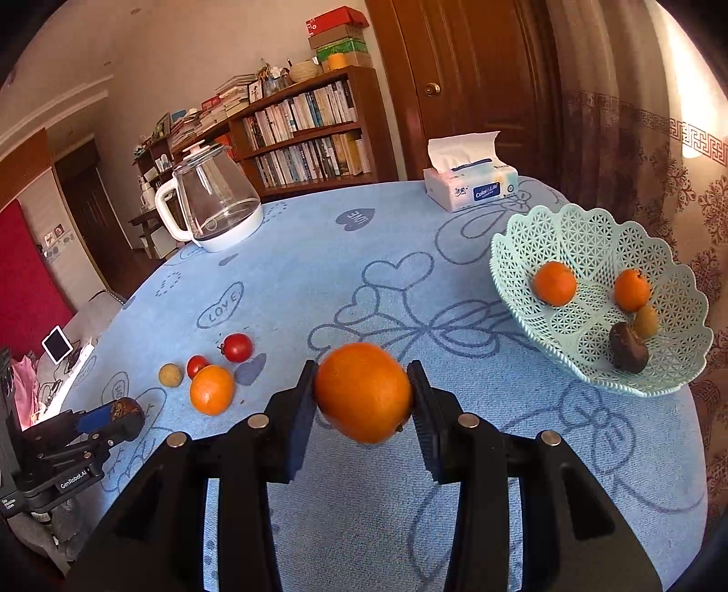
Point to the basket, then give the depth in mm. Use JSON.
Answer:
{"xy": [592, 246], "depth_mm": 215}

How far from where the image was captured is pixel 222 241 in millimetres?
460

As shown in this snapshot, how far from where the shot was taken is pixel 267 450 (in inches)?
2.70

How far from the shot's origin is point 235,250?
0.44m

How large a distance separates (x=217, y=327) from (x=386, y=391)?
0.886ft

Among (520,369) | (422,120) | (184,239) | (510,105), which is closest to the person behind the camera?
(520,369)

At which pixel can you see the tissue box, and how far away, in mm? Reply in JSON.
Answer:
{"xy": [471, 191], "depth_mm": 358}

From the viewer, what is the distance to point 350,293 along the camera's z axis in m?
0.29

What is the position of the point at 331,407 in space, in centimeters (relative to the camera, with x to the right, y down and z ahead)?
(-1.1, 4.0, 9.7)

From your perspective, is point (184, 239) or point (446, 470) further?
point (184, 239)

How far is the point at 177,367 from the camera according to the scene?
24.2cm

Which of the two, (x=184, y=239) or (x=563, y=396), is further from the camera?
(x=184, y=239)

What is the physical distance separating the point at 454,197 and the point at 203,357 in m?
0.37

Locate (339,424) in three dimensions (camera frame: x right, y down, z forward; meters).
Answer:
(-0.008, 0.047, 0.098)

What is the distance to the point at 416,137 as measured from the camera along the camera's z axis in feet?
3.88

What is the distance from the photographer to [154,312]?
14.16 inches

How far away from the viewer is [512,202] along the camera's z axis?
1.180 feet

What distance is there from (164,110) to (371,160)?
7.098 feet

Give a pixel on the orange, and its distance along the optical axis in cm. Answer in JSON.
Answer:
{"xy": [364, 392], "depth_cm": 9.4}

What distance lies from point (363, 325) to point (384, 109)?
4.242 feet
